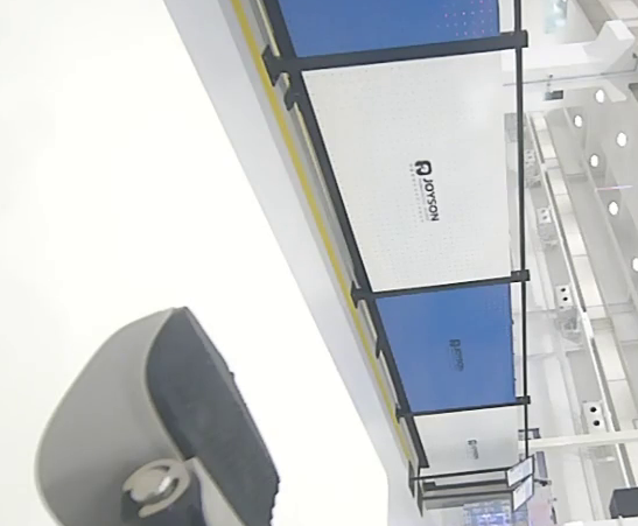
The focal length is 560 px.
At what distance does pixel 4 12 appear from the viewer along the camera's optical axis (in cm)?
32.2

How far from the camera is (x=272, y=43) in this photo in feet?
7.876

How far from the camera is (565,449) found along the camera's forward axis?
5989 mm

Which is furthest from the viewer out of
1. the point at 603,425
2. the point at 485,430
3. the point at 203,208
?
the point at 603,425

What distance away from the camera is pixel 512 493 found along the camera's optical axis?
3.937 m

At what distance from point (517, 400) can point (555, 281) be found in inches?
176.74

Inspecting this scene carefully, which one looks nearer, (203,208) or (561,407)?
(203,208)

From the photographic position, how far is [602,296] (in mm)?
6911

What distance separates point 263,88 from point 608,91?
240.39 inches

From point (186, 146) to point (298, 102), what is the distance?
2.039 meters

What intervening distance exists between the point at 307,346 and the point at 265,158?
71.45 inches

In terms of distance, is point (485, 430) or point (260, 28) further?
point (485, 430)

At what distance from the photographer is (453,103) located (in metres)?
2.267

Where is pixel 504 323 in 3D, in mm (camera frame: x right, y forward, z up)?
(1099, 2967, -360)

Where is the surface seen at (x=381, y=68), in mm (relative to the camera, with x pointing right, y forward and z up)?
(275, 2257, 799)

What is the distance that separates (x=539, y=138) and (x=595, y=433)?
16.068 feet

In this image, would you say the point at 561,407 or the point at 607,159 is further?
the point at 607,159

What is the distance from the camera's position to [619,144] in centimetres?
701.9

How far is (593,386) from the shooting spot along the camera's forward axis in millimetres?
6410

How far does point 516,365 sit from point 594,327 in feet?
14.674

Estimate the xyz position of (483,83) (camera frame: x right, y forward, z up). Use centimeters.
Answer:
(69.5, 219.1, 76.5)

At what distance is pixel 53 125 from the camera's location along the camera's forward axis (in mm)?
339

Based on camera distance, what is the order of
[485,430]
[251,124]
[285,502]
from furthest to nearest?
1. [485,430]
2. [251,124]
3. [285,502]
